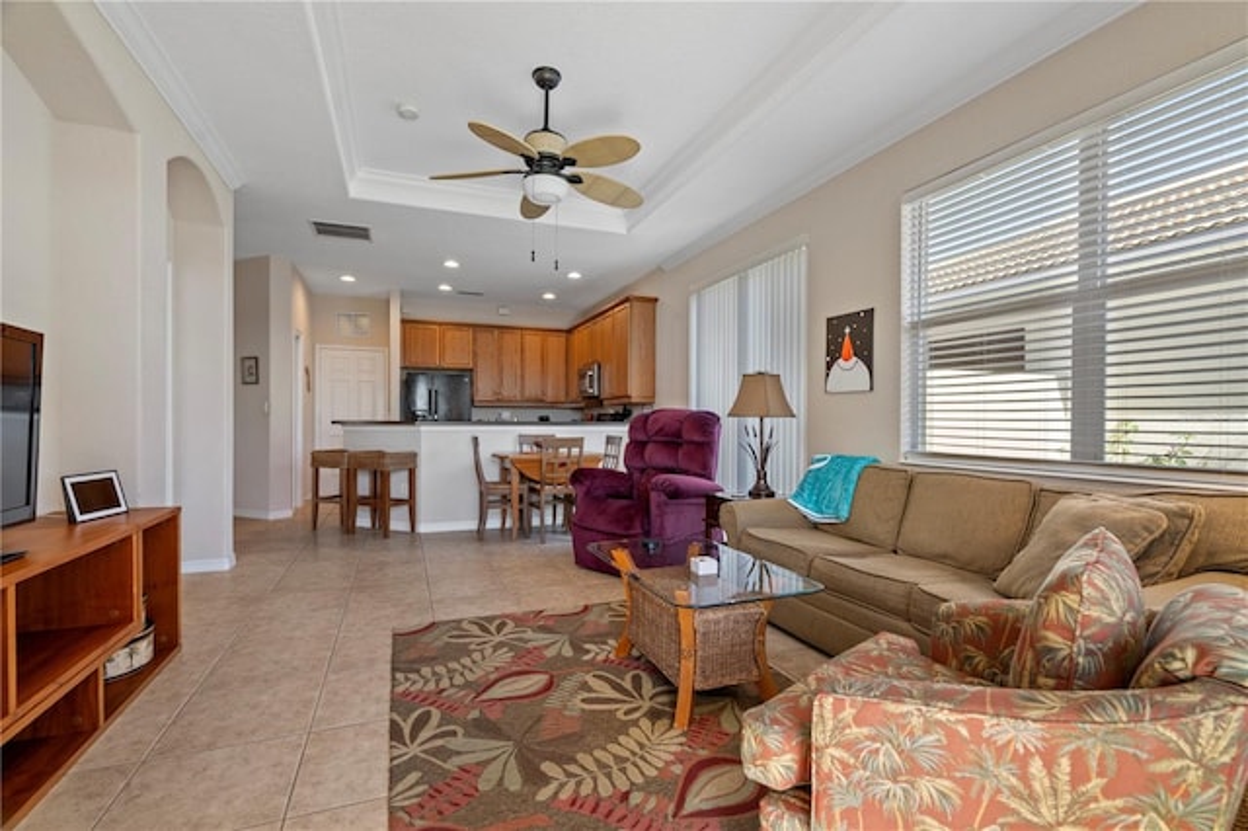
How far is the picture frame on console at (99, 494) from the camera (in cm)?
231.0
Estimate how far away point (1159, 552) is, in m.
1.810
